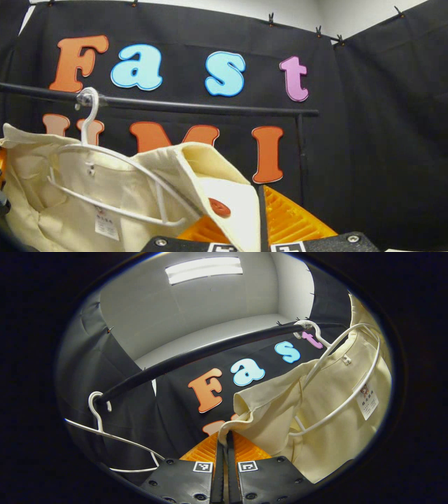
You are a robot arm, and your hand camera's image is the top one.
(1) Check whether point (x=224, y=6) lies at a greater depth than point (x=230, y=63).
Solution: Yes
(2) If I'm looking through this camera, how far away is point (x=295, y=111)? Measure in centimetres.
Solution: 42.4
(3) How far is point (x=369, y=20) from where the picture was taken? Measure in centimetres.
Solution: 133.5
